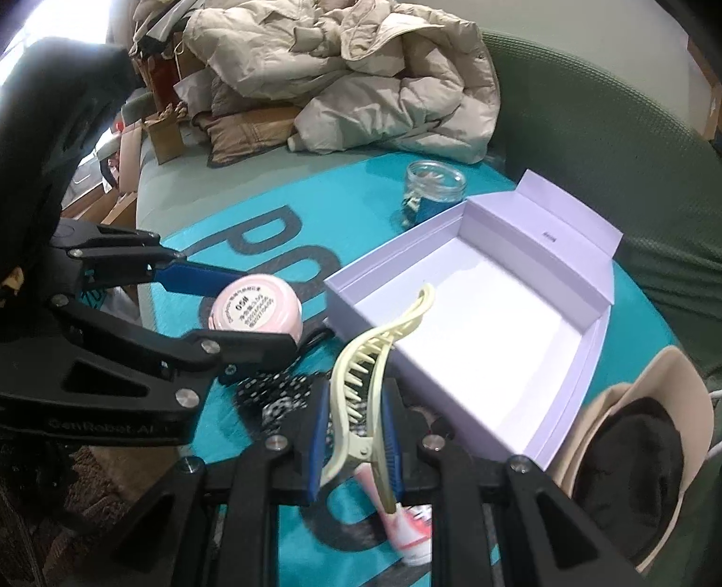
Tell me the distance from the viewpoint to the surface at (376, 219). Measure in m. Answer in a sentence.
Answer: Looking through the camera, the surface at (376, 219) is about 0.410 m away.
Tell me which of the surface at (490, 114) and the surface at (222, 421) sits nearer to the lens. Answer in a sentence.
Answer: In the depth comparison of the surface at (490, 114) and the surface at (222, 421), the closer one is the surface at (222, 421).
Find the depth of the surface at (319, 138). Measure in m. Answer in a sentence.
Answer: Relative to the camera, the surface at (319, 138) sits at a depth of 0.568 m.
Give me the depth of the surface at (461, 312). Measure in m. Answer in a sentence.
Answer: The surface at (461, 312) is at a depth of 0.297 m.
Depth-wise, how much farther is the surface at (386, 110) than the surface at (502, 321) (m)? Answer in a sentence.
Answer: The depth gap between the surface at (502, 321) and the farther surface at (386, 110) is 0.229 m.
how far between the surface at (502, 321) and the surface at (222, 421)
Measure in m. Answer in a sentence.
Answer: The surface at (502, 321) and the surface at (222, 421) sit about 0.294 m from each other.
